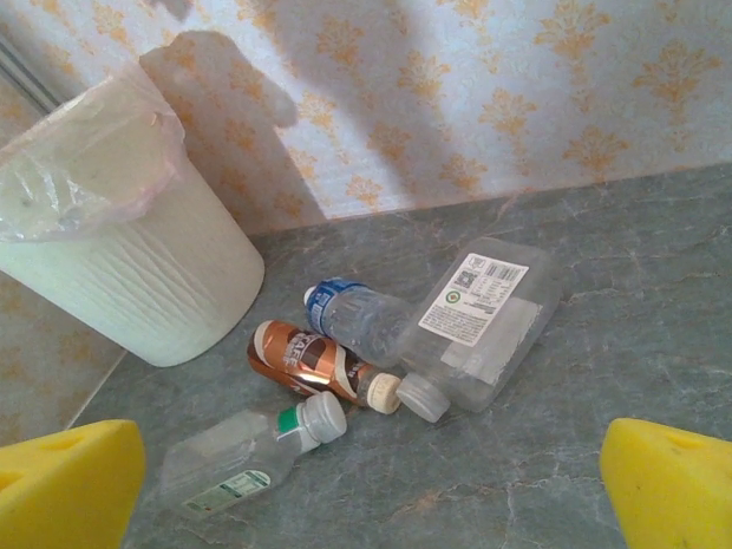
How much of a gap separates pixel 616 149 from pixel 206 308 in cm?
49.1

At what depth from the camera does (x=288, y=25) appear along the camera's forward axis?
18.80 inches

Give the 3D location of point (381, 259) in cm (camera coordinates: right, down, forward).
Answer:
(1.9, -1.9, 55.9)

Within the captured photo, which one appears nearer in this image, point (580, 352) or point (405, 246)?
point (580, 352)

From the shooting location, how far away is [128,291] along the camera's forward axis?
514 mm

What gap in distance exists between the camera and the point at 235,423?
403 millimetres

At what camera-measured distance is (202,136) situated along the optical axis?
0.659 meters

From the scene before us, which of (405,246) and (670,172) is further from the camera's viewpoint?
(405,246)

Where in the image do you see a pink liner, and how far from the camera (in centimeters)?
(96,154), 43.2 centimeters

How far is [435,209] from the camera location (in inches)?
22.75

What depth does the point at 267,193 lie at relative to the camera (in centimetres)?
69.9

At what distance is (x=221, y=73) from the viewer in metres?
0.561

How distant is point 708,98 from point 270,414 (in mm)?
463

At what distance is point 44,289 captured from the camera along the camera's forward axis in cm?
50.9

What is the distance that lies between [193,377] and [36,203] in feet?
0.869

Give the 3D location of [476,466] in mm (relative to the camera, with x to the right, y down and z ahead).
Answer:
(81, 141, 337)

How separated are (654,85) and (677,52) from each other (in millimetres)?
30

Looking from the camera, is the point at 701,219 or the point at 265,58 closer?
the point at 701,219
